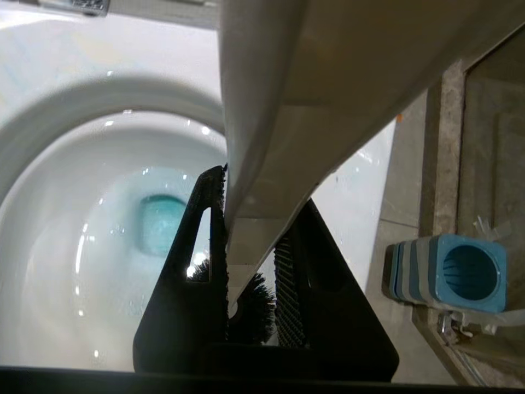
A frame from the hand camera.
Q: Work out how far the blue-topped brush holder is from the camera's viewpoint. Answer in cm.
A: 50.8
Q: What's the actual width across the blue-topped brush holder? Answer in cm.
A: 10.7
